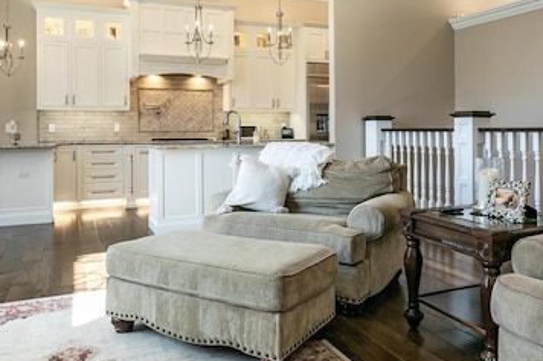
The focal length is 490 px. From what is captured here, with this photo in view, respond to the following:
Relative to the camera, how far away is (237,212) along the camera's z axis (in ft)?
10.9

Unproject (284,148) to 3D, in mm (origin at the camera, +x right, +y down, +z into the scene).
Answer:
(105, -254, 3778)

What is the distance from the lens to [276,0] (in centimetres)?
794

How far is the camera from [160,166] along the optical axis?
486cm

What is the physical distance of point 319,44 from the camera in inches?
301

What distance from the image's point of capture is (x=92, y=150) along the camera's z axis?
677 cm

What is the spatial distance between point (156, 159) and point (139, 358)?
289cm

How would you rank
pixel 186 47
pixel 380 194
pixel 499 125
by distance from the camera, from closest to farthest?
pixel 380 194
pixel 499 125
pixel 186 47

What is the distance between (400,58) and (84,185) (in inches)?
175

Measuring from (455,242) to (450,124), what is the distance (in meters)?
4.20

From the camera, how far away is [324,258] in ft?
7.54

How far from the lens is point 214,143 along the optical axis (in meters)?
5.11

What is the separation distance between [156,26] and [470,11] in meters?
4.30

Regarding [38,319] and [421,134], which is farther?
[421,134]

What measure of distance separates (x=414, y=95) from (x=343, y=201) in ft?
9.86

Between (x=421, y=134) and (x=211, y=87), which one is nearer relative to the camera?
(x=421, y=134)

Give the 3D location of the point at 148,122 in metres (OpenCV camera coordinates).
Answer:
(-1.88, -0.90, 7.53)

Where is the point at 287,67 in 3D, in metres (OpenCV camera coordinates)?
(0.27, -1.86, 7.91)

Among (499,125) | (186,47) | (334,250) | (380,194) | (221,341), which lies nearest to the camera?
(221,341)

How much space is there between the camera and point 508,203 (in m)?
2.30

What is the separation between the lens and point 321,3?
8.16m

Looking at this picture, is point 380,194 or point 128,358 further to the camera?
point 380,194

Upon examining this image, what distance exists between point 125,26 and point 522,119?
541cm
